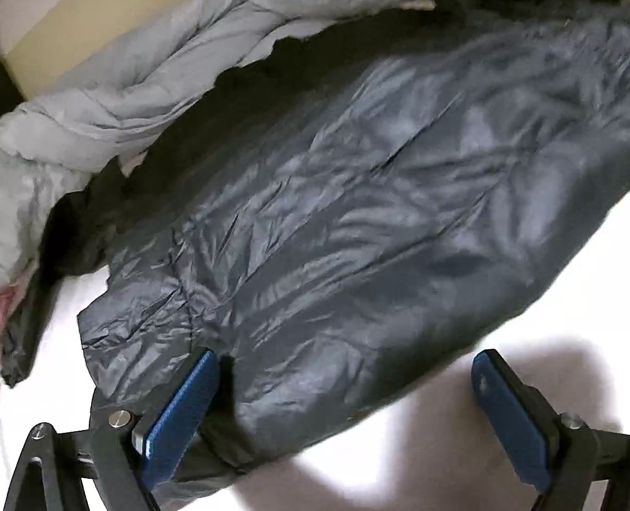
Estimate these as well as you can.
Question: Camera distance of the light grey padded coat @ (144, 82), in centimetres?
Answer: Roughly 52.1 centimetres.

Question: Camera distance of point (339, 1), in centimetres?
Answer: Roughly 55.7 centimetres.

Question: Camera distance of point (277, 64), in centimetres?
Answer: Roughly 44.5 centimetres.

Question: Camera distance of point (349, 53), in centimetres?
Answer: Roughly 35.1 centimetres.

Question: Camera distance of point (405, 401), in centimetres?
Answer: Roughly 11.1 centimetres.

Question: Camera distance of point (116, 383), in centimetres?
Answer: Roughly 14.6 centimetres.

